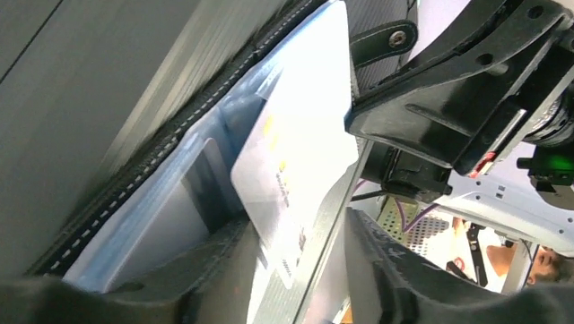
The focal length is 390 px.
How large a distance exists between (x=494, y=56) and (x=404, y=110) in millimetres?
51

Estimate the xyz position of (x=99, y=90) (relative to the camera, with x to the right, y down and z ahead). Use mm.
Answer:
(-46, -17, 97)

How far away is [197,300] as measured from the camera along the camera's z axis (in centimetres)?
6.9

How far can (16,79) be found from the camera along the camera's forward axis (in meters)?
0.105

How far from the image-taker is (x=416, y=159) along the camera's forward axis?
49.5cm

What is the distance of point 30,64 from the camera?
105 millimetres

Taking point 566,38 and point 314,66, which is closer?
point 314,66

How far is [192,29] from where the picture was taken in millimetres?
110

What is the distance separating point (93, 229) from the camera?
0.094 metres

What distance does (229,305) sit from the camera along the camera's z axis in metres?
0.095

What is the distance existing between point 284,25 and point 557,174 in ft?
0.853

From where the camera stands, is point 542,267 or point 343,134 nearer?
point 343,134

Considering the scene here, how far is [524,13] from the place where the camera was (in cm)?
18.7

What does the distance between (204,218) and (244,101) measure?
39 mm

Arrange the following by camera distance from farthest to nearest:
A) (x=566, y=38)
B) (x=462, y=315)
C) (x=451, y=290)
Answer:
(x=566, y=38), (x=451, y=290), (x=462, y=315)

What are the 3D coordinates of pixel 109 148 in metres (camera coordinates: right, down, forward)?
(-0.043, -0.003, 0.097)

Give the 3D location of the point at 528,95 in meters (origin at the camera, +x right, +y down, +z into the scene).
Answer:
(0.133, -0.037, 0.204)

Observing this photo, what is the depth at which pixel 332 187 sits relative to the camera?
9.16 inches

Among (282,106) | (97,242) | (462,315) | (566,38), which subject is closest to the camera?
(462,315)

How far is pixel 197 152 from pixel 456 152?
16.1 cm

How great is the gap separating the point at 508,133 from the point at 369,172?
334 millimetres

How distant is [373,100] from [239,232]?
4.55 inches
